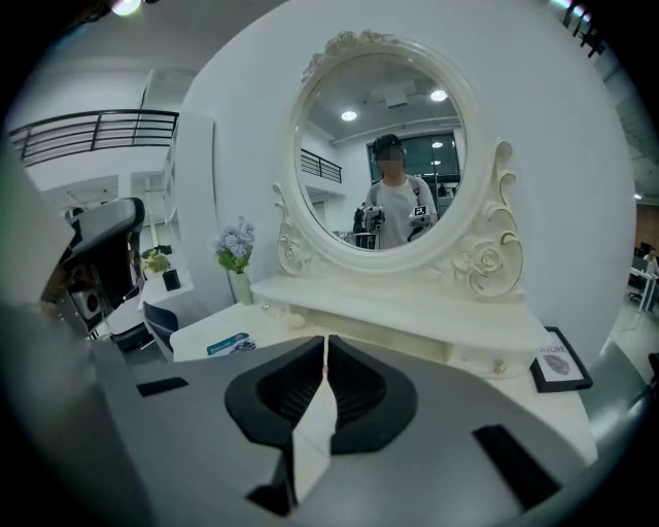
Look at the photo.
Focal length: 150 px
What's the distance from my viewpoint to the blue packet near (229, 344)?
About 0.330 metres.
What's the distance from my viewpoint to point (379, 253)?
About 0.350 metres.
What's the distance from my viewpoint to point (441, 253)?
About 0.275 metres.
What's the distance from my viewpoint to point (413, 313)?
About 0.268 metres.
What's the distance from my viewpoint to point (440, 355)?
About 0.249 metres.
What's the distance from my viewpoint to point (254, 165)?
About 0.542 metres.
